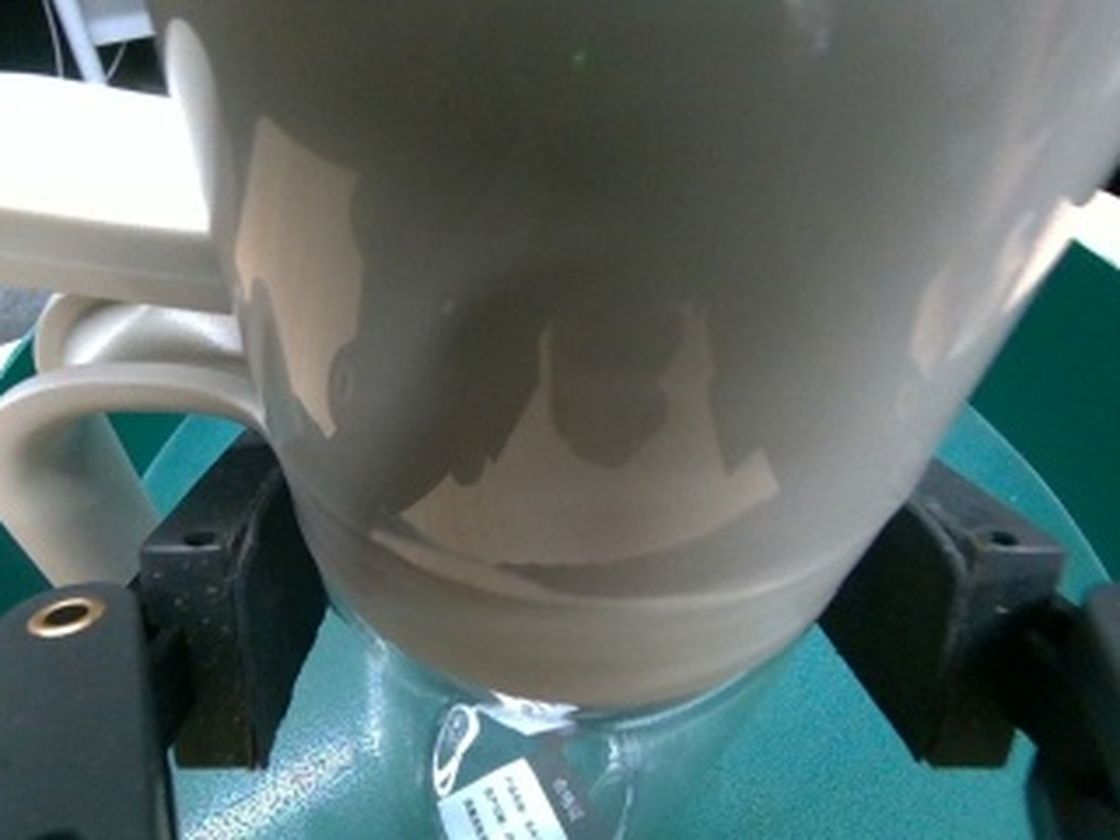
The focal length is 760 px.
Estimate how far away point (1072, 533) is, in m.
0.209
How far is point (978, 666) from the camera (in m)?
0.068
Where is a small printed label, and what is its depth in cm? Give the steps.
Pixel: (495, 810)
Edge pixels: (442, 799), (547, 799)
Apparent size = 547 − 442 = 105 px
Real size ≈ 2.3 cm
Depth = focal length × real size / apparent size = 760 × 2.3 / 105 = 16.6 cm
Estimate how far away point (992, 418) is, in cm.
23.3
